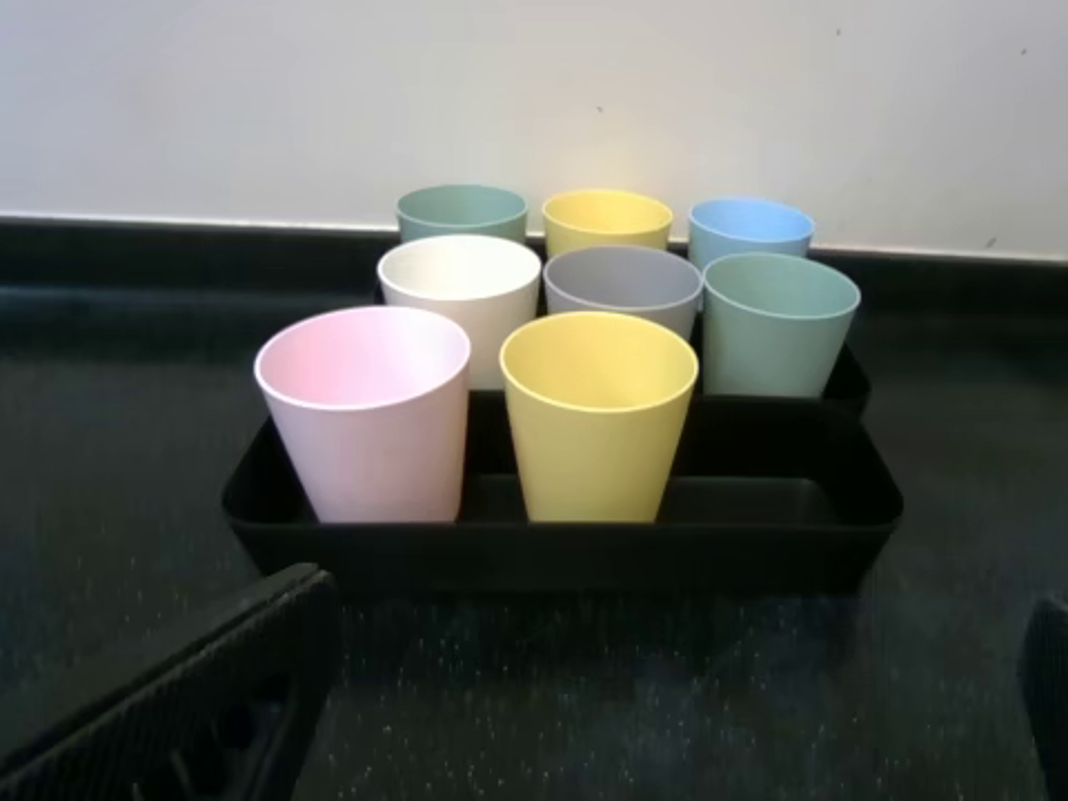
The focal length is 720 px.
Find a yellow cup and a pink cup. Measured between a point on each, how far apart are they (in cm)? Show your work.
Yellow cup: at (601, 368), depth ≈ 30.6 cm
Pink cup: at (359, 370), depth ≈ 28.7 cm
Offset in the image plane ≈ 9.6 cm
Depth offset = 30.6 - 28.7 = 1.9 cm
Total distance = sqrt(offset in the image plane^2 + depth offset^2) = sqrt(9.6^2 + 1.9^2) = 9.8 cm
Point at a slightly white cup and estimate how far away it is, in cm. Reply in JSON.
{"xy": [463, 277], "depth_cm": 36.3}
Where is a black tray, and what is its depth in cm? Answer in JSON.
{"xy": [759, 541], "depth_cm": 27.3}
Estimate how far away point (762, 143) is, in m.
0.458
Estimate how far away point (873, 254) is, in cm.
49.6
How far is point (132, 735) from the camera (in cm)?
6.4
